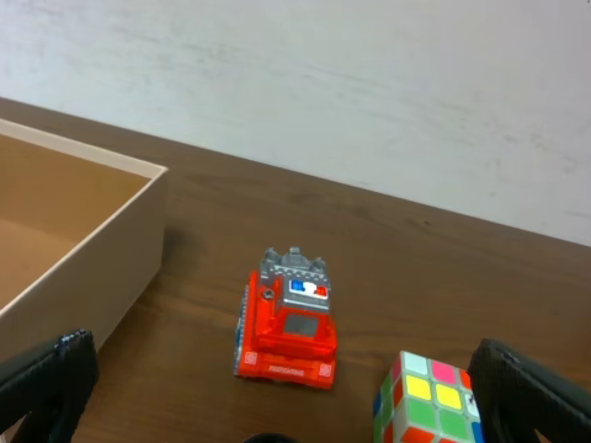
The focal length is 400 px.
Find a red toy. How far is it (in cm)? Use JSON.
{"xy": [287, 342], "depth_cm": 26.6}
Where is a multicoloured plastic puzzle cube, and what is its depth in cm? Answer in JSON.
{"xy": [424, 404], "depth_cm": 22.6}
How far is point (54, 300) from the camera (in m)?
0.204
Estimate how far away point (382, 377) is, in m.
0.314
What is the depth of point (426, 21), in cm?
49.4
